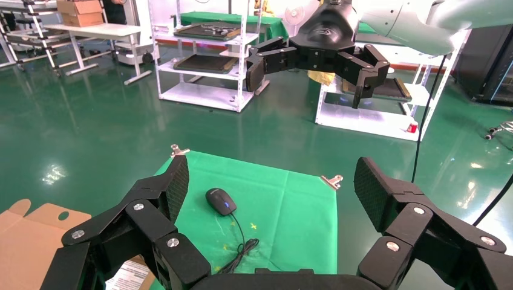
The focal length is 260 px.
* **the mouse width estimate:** 5.6 cm
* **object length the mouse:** 9.2 cm
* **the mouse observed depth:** 72.5 cm
